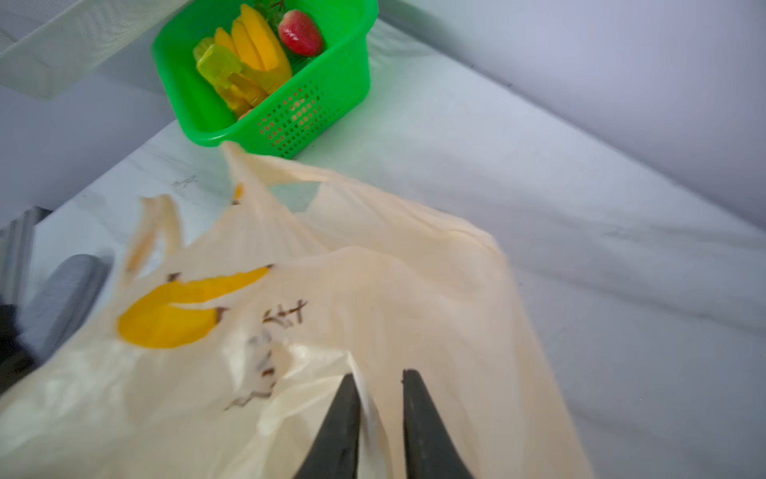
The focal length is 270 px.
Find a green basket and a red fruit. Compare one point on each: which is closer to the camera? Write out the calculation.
Green basket: at (328, 87), depth ≈ 31.7 cm
Red fruit: at (299, 32), depth ≈ 42.0 cm
Comparison: 31.7 < 42.0
Closer: green basket
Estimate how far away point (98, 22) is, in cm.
31.5
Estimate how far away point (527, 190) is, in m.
0.26
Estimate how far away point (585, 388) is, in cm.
19.2
